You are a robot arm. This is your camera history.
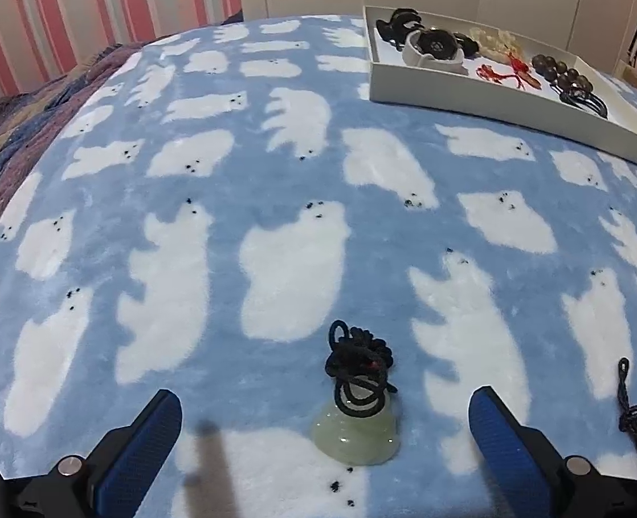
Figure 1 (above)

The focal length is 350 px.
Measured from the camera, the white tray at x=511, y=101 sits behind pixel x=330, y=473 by 125 millimetres.
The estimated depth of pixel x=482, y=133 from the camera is 237 millimetres.
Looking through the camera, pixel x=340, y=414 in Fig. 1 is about 115 millimetres away.
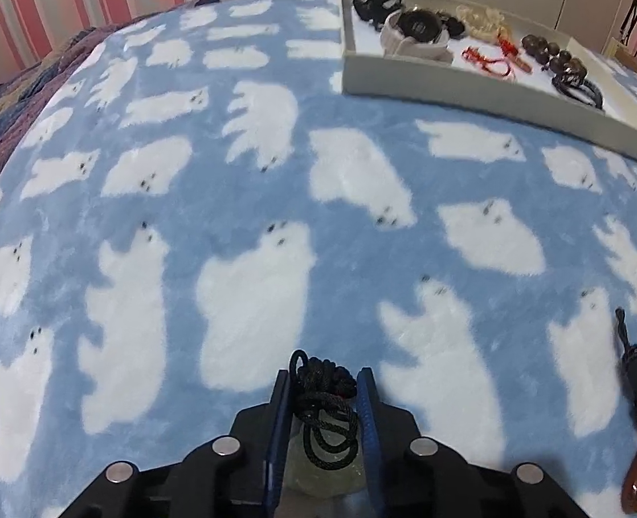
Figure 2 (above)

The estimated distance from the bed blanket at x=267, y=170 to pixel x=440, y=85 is 140 millimetres.
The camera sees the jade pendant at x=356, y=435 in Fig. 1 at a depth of 112 millimetres.
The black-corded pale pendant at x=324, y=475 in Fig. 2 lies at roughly 105 millimetres from the camera.
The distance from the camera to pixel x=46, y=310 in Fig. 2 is 142 millimetres.
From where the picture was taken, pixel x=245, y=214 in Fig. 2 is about 173 millimetres away.
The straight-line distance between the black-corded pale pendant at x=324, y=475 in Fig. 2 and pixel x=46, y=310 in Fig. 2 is 158 millimetres.
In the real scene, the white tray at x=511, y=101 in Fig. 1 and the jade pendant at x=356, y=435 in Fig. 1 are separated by 269 millimetres, point to point.
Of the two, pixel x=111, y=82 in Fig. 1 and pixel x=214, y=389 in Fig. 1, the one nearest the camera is pixel x=214, y=389 in Fig. 1.
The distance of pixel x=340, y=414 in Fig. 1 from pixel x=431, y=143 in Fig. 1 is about 188 millimetres.
